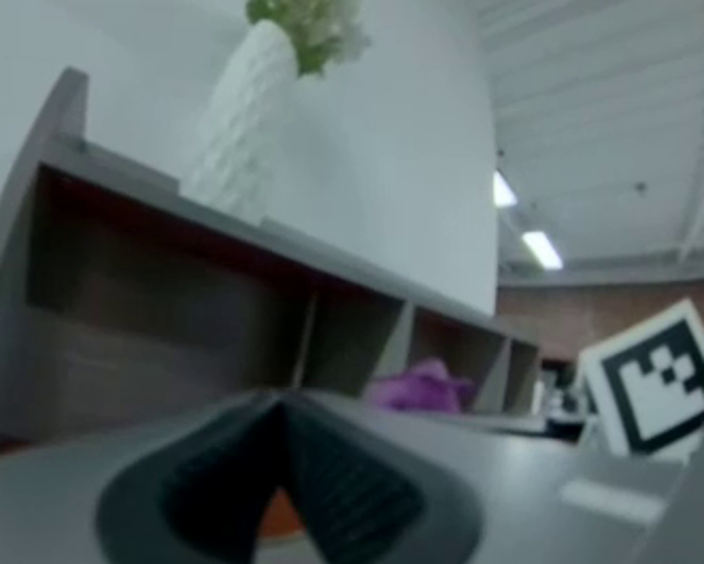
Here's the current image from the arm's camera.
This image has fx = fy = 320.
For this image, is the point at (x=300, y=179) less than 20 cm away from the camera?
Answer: no
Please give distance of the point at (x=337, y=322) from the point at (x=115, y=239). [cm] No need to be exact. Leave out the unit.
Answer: 24
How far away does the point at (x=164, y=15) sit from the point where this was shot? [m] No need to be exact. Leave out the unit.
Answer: 0.24
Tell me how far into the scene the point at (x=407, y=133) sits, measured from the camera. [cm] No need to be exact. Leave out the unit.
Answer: 57
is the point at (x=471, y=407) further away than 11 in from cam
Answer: yes
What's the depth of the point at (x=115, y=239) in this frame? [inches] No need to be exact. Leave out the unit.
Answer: 9
